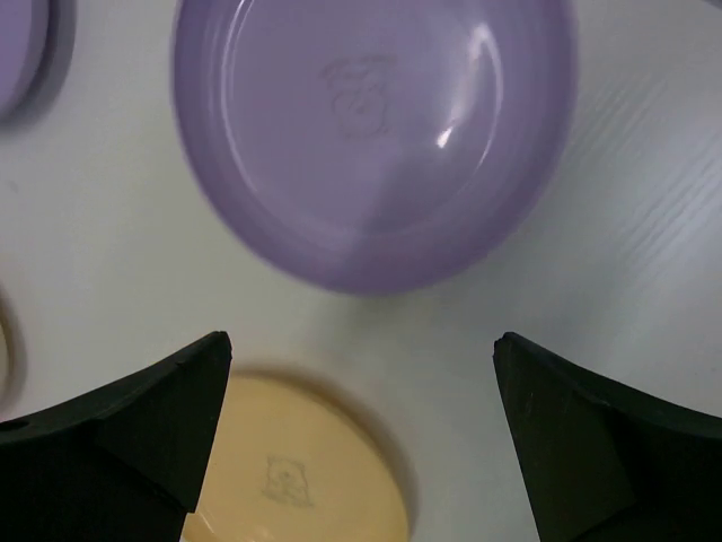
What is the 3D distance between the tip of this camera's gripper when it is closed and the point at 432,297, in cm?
11.3

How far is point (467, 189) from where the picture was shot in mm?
228

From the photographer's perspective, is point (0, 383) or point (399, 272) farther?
point (0, 383)

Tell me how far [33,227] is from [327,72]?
0.833 feet

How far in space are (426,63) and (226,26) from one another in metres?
0.11

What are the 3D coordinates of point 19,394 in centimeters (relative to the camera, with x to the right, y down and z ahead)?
(-31.0, 10.5, 38.9)

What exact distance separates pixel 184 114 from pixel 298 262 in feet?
0.35

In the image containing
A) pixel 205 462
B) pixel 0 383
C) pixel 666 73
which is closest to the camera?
pixel 205 462

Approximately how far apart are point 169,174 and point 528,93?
0.701 ft

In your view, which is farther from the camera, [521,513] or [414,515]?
[414,515]

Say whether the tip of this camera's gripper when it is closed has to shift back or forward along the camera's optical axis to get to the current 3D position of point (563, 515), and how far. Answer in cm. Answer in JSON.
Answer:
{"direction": "back", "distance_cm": 5.0}

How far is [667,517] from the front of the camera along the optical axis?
6.6cm

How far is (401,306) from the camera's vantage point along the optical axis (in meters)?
0.26

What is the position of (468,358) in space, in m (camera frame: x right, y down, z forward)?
(0.058, 0.048, 0.260)

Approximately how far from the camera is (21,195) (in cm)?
31.7

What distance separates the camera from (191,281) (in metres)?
0.30

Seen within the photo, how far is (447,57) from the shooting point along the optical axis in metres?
0.21

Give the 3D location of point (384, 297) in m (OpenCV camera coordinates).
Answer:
(0.009, 0.012, 0.262)

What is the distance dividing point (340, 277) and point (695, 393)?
0.20 meters

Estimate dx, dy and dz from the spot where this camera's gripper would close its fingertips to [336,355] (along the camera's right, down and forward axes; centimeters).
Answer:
(-1.8, 2.9, 13.5)

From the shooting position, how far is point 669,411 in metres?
0.08

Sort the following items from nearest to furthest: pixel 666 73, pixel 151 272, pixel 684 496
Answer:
pixel 684 496, pixel 666 73, pixel 151 272

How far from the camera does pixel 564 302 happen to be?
9.23 inches

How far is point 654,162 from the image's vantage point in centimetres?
20.4

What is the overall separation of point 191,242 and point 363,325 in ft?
0.41

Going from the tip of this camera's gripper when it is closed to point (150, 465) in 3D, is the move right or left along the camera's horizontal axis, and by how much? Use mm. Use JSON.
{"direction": "left", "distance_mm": 44}

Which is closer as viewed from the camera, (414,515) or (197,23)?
(197,23)
